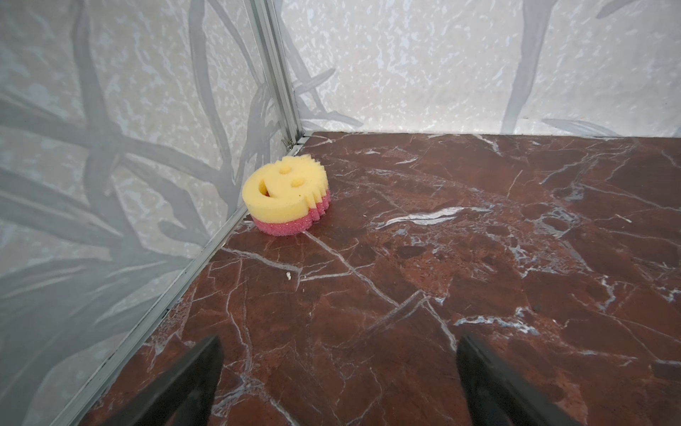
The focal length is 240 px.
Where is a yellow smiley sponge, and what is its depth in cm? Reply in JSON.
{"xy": [287, 196], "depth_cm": 26.4}
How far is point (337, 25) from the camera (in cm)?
37.7
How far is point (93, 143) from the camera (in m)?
0.227
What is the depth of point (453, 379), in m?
0.158
